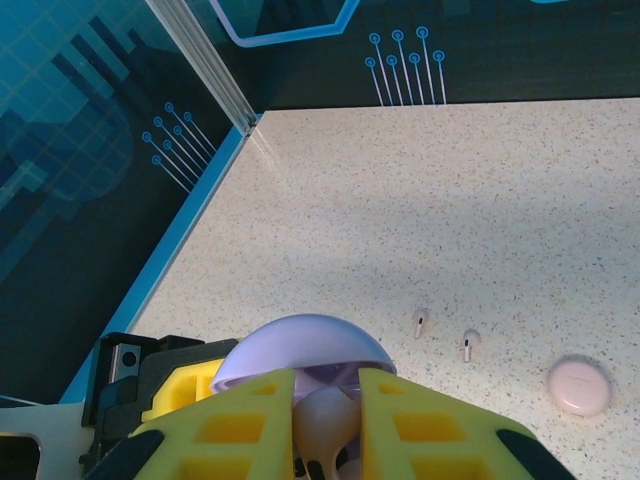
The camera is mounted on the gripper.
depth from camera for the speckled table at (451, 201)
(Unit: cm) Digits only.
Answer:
53.3
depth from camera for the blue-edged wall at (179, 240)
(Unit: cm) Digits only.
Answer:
71.5
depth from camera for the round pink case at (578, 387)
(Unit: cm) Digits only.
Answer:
35.2
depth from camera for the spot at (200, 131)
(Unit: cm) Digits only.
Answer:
78.5
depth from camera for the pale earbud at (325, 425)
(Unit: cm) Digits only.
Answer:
8.2
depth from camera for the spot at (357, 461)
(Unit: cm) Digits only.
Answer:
8.5
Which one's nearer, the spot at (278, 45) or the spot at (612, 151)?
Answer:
spot at (612, 151)
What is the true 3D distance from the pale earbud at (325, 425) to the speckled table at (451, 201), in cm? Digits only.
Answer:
49.3
